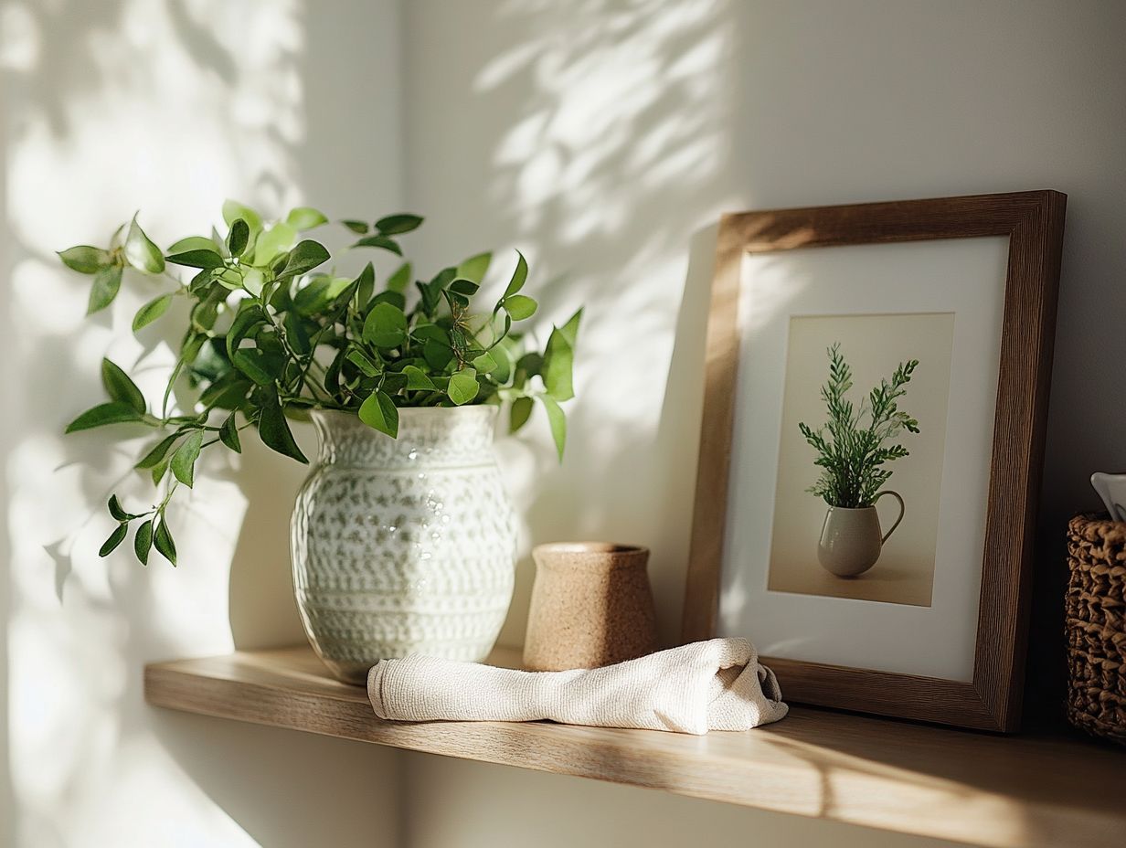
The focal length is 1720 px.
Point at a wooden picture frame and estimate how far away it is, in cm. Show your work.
Location: (1007, 447)
Edges: (903, 713), (908, 204)
Span in pixels = √((908 − 903)² + (713 − 204)²) = 509 px
Real span ≈ 30.8 cm
Depth = focal length × real span / span in pixels = 1720 × 30.8 / 509 = 104.1 cm
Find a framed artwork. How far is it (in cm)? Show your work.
Location: (877, 449)
Edges: (859, 710), (896, 205)
Span in pixels = √((896 − 859)² + (710 − 205)²) = 506 px
Real span ≈ 31.9 cm
Depth = focal length × real span / span in pixels = 1720 × 31.9 / 506 = 108.4 cm
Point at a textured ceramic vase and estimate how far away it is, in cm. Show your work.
Location: (402, 541)
Edges: (362, 680), (430, 408)
Span in pixels = √((430 − 362)² + (680 − 408)²) = 280 px
Real span ≈ 18.3 cm
Depth = focal length × real span / span in pixels = 1720 × 18.3 / 280 = 112.4 cm
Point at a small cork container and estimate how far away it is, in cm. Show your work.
Location: (589, 606)
Edges: (530, 669), (643, 547)
Span in pixels = √((643 − 530)² + (669 − 547)²) = 166 px
Real span ≈ 10.9 cm
Depth = focal length × real span / span in pixels = 1720 × 10.9 / 166 = 112.9 cm
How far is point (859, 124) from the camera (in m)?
1.13
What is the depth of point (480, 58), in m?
1.31
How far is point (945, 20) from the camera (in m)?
1.10
